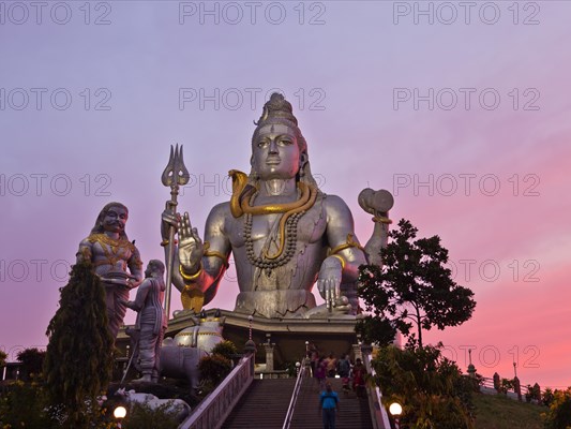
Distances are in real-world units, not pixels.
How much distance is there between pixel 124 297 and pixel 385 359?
7449 millimetres

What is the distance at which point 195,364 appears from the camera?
21.6m

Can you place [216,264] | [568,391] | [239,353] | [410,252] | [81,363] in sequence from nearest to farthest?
[81,363], [568,391], [410,252], [239,353], [216,264]

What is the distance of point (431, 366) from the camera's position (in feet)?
55.0

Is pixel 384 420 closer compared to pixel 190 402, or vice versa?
pixel 384 420

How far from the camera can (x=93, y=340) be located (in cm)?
1424

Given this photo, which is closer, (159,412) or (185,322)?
(159,412)

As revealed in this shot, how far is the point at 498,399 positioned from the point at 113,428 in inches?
531

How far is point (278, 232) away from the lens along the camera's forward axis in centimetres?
3109

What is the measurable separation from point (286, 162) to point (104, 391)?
1757 centimetres

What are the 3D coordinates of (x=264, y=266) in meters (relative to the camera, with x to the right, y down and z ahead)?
(-0.72, 1.75, 30.97)

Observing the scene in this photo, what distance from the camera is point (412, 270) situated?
68.5 ft

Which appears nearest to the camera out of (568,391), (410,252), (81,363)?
(81,363)

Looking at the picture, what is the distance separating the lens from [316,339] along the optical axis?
2875 cm

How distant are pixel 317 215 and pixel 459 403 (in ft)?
51.7

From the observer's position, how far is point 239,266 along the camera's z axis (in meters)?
32.0

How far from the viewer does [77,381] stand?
45.5 feet

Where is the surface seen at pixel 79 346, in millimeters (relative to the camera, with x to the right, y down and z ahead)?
(-3155, 2029, 14104)

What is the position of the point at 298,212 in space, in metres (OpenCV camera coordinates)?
(0.44, -0.05, 31.39)

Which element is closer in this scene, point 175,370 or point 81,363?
point 81,363

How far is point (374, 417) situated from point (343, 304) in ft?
42.7

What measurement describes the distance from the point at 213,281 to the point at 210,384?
1095 cm

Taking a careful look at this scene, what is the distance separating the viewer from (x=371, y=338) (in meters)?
20.8
